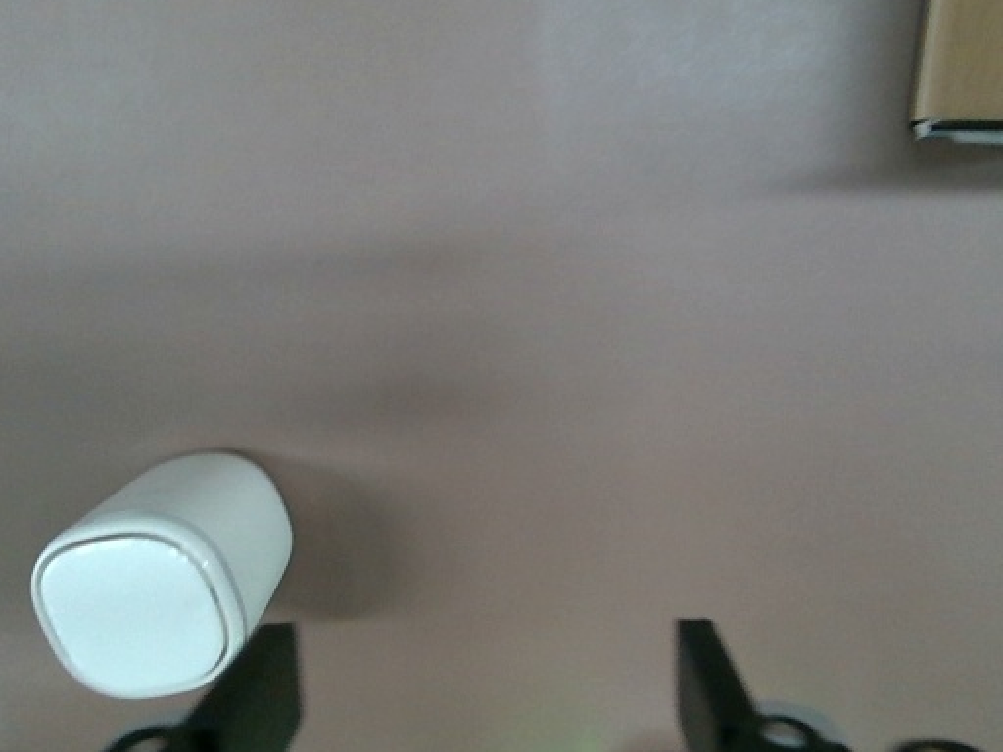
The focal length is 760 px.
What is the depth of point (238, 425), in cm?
58.8
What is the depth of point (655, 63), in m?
0.50
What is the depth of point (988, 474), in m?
0.59
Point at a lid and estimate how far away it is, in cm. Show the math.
Position in the image: (138, 615)
Endpoints: (44, 625), (235, 603)
Apparent size = √((235 - 44)² + (625 - 603)²) = 192 px
Real size ≈ 12.5 cm
Depth = focal length × real size / apparent size = 760 × 12.5 / 192 = 49.5 cm
